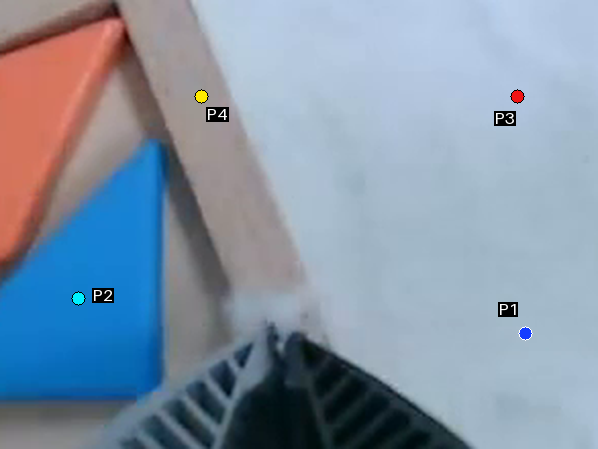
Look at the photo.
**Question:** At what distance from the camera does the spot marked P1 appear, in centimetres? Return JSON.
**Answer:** {"value_cm": 14.9}

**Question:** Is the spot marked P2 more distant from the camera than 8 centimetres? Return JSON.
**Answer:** {"value": true}

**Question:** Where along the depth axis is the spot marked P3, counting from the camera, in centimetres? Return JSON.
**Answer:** {"value_cm": 14.8}

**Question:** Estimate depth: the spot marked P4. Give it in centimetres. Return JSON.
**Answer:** {"value_cm": 14.6}

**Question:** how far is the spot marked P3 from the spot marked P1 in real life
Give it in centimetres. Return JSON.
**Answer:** {"value_cm": 3.8}

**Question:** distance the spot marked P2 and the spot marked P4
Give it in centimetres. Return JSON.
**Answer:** {"value_cm": 3.7}

